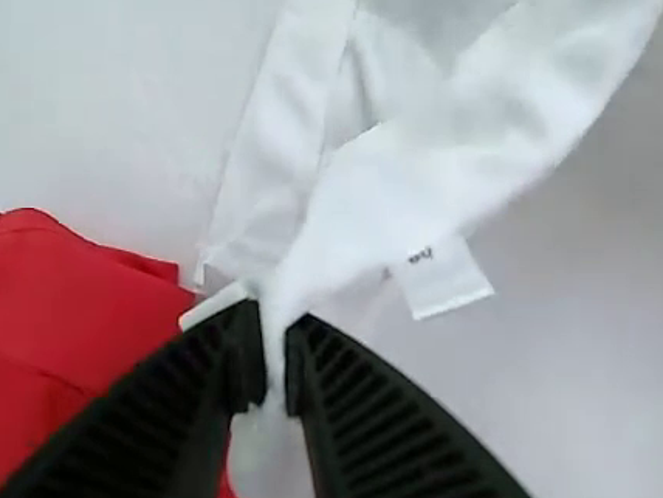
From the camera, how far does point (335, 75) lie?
0.952 ft

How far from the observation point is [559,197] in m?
0.259

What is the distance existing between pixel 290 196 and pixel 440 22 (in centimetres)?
9.2

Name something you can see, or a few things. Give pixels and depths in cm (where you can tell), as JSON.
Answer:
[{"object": "red shirt", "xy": [14, 348], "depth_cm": 27.5}, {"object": "white shirt", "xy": [431, 148]}]

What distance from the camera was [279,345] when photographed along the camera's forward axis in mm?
137

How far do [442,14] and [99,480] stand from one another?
234 millimetres

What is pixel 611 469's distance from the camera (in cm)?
25.1

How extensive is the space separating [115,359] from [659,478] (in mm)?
204

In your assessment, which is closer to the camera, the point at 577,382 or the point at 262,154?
the point at 577,382

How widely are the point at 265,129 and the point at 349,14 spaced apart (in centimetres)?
6.0

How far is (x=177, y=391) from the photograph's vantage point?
0.349ft

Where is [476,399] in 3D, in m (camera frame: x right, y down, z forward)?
(0.054, 0.056, 0.268)

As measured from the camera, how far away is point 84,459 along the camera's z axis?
0.090 meters

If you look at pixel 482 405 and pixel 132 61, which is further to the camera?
pixel 132 61

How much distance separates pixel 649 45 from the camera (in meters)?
0.249

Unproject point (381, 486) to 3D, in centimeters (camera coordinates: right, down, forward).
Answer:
(0.6, 3.0, 8.9)

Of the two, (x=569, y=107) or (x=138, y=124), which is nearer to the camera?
(x=569, y=107)

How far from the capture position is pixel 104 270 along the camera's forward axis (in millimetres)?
298
